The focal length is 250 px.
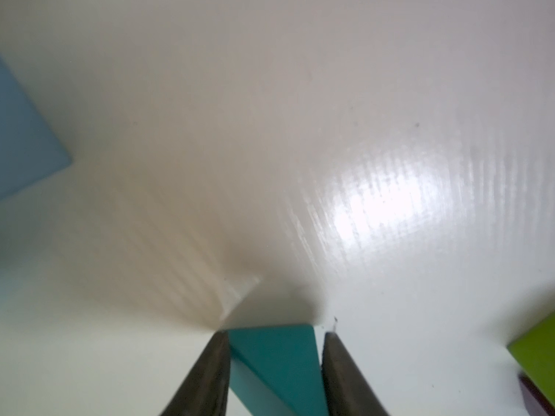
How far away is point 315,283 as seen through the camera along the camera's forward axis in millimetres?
93

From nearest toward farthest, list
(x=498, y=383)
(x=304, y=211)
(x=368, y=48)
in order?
(x=368, y=48) < (x=304, y=211) < (x=498, y=383)

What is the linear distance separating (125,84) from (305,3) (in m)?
0.046

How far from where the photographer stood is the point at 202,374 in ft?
0.236

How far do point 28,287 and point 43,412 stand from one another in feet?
0.290

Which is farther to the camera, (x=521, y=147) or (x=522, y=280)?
(x=522, y=280)

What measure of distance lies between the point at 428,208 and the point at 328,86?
0.049m

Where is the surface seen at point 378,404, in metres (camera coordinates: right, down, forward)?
(0.026, 0.047, 0.063)

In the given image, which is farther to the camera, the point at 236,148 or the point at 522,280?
the point at 522,280

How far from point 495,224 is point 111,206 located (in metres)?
0.123

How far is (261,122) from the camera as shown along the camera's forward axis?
0.065 meters

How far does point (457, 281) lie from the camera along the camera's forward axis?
3.71 inches

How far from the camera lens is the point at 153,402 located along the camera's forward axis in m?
0.127

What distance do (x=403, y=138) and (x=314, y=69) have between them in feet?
0.099

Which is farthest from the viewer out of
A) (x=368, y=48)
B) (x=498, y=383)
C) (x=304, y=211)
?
(x=498, y=383)

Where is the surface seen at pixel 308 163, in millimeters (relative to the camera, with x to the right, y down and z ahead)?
(9, -12, 70)

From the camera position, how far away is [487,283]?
0.095 meters

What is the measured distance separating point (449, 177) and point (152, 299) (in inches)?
4.27

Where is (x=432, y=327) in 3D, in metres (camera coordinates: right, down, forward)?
(0.066, 0.048, 0.107)

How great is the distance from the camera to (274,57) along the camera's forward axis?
58 mm

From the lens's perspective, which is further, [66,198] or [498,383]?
[498,383]

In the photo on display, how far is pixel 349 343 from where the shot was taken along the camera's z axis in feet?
0.361

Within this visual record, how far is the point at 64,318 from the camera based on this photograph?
9.7cm
